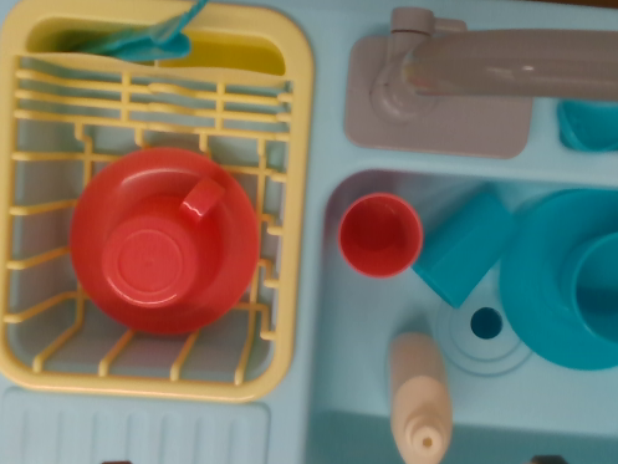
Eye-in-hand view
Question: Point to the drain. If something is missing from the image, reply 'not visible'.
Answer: (485,324)

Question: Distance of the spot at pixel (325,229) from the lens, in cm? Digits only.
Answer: 37.8

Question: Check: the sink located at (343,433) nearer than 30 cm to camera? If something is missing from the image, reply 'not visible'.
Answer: No

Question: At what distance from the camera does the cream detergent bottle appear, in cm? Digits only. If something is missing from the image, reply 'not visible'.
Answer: 34.3

